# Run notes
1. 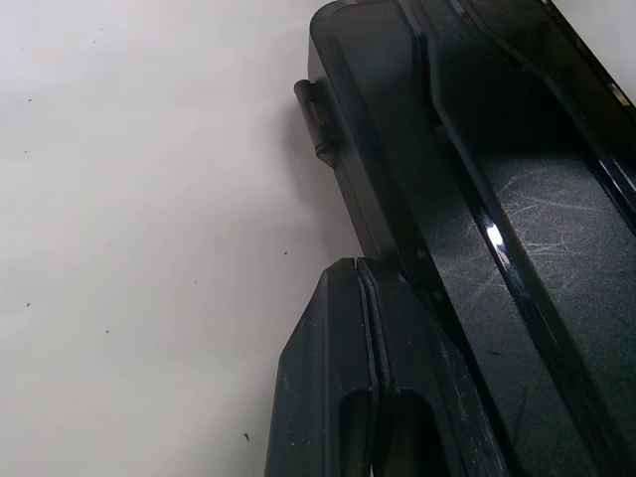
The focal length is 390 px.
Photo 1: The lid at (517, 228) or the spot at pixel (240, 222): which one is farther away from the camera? the spot at pixel (240, 222)
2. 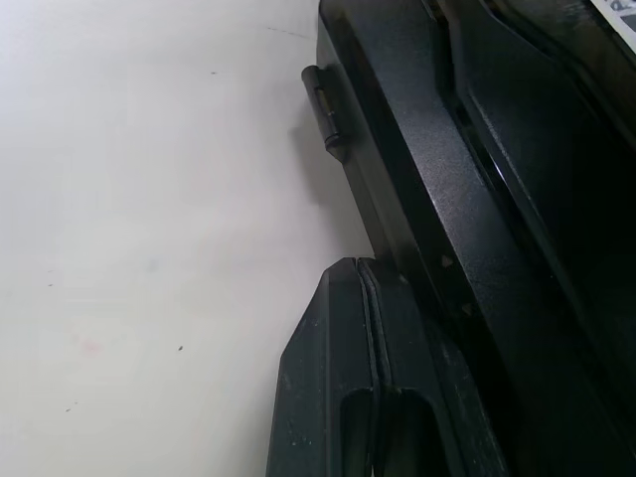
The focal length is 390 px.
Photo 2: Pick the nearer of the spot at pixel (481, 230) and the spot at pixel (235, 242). the spot at pixel (481, 230)
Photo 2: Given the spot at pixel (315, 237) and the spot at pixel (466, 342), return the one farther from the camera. the spot at pixel (315, 237)
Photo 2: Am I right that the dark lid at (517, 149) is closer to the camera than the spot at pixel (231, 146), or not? yes
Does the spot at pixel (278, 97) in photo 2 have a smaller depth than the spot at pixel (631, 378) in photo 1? no
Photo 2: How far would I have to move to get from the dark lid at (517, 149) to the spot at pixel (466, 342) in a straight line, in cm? 4.1 centimeters
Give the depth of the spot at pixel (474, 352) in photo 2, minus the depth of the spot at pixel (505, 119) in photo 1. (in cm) -3.2 centimeters
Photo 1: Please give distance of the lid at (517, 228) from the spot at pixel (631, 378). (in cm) 3.4 centimeters
